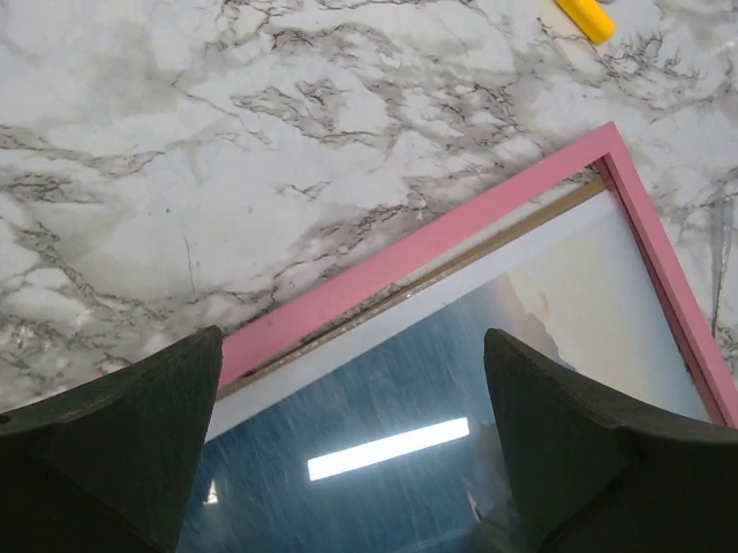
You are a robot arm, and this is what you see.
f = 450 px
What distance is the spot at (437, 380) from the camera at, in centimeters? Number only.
29.5
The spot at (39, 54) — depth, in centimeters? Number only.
22.9
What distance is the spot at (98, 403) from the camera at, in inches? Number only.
3.3
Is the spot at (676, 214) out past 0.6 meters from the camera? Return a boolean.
False
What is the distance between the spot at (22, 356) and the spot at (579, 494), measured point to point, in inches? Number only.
9.8
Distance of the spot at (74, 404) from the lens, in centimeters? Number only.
8.4
